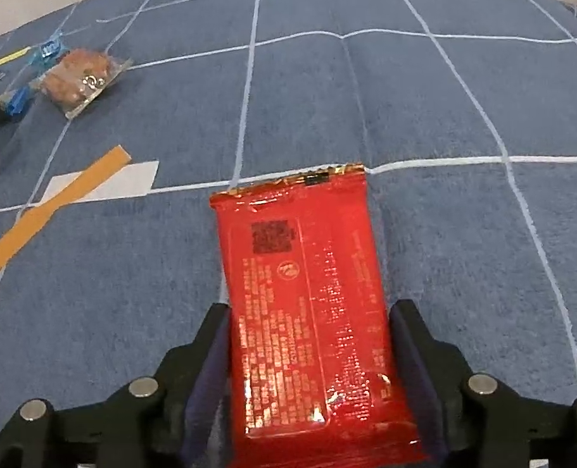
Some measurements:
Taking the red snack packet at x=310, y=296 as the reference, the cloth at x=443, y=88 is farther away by 7.2 cm.
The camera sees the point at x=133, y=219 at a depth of 16.6 cm.
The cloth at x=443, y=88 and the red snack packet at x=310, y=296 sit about 14.5 cm from each other.
